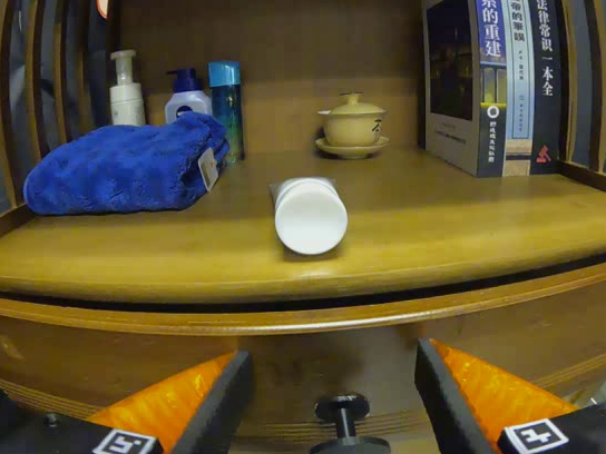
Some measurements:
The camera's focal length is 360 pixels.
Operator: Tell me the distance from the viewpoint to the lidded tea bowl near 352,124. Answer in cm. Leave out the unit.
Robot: 41.1
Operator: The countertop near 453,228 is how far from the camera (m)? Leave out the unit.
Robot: 0.224
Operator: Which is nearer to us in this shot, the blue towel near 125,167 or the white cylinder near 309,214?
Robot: white cylinder
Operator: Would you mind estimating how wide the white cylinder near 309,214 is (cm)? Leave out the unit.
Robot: 3.8
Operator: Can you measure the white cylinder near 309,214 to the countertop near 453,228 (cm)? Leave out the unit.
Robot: 9.8
